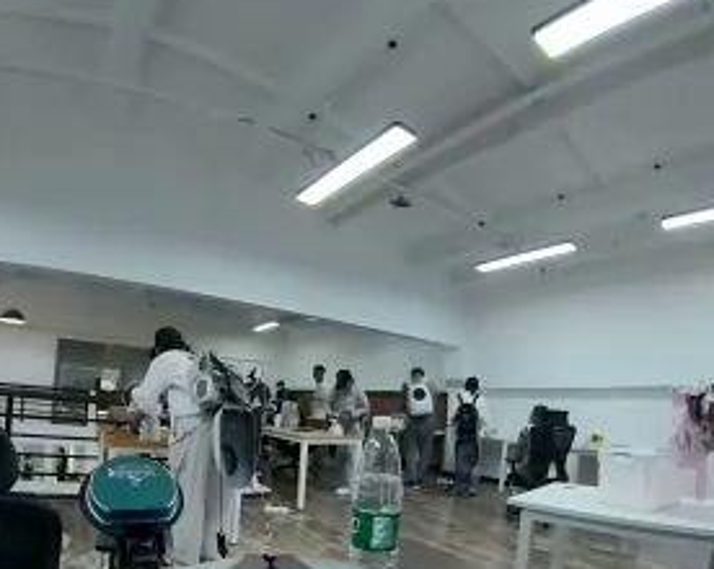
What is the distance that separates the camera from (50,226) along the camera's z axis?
2980mm

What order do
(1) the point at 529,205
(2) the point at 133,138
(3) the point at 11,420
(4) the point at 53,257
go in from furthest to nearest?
(1) the point at 529,205, (2) the point at 133,138, (4) the point at 53,257, (3) the point at 11,420

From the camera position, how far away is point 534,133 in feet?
11.879

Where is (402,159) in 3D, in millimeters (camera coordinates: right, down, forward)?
(467, -1260, 4028)

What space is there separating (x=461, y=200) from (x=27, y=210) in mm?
4567

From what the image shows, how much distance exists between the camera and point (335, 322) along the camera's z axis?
4766 mm

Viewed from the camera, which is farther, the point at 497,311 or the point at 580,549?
the point at 497,311

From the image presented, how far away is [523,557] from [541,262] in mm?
4875

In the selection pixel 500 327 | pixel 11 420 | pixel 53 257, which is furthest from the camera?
pixel 500 327

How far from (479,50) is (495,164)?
1.363 meters

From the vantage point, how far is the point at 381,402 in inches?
217.38

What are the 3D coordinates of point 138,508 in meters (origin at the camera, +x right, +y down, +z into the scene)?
(-0.175, 0.180, 0.249)

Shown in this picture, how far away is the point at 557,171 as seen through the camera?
4.086 m

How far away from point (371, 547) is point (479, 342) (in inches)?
226.93

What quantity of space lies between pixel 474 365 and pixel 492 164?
10.205 ft

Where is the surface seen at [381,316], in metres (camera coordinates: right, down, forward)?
(0.330, 0.419, 5.238)

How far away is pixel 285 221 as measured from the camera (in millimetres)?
4663

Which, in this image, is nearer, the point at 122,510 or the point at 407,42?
the point at 122,510

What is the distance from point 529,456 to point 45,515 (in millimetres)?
4397

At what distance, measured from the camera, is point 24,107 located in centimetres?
276.7

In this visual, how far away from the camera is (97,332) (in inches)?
174.58

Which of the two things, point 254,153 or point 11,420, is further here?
point 254,153

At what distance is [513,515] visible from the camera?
378.8 cm
